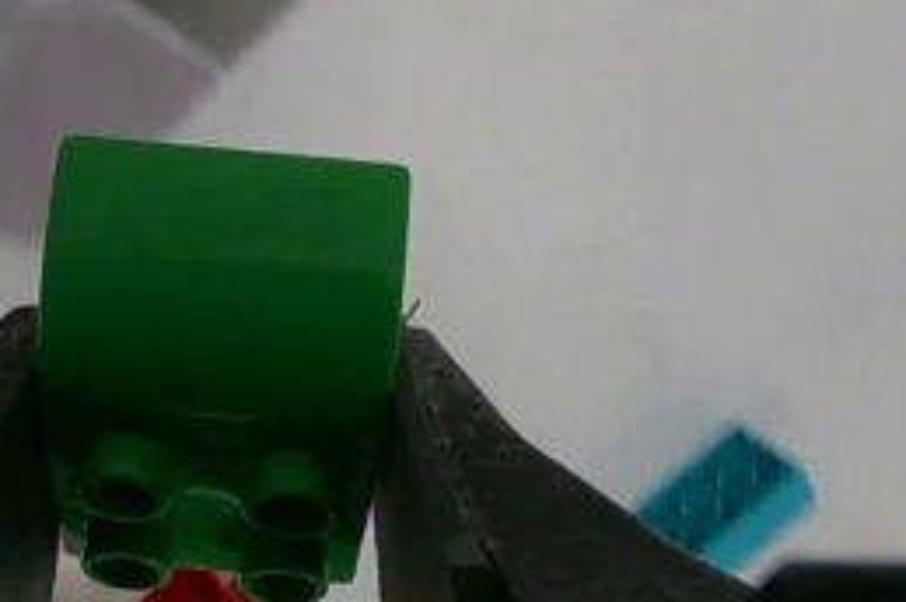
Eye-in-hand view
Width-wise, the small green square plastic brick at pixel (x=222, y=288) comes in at 0.031 meters.
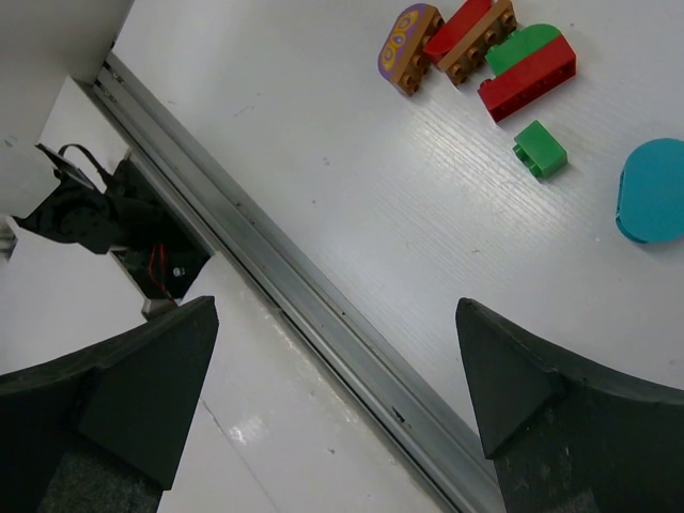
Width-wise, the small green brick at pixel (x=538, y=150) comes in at 0.036 meters.
